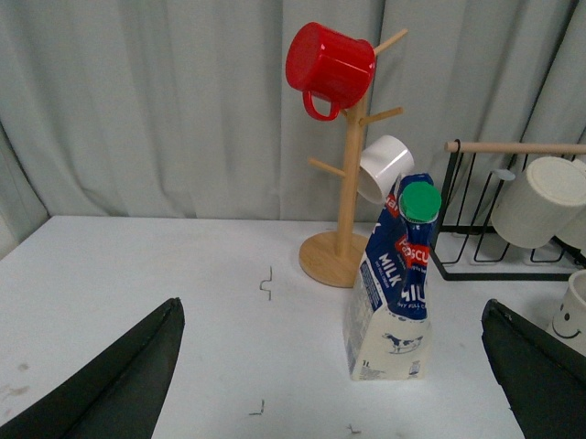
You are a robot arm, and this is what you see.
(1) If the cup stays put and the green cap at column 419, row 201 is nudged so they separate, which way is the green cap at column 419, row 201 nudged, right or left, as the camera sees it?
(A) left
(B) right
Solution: (B) right
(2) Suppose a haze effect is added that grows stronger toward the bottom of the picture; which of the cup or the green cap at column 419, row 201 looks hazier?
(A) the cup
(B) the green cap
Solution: (B) the green cap
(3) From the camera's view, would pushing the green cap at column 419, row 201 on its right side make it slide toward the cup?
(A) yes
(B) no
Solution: (A) yes
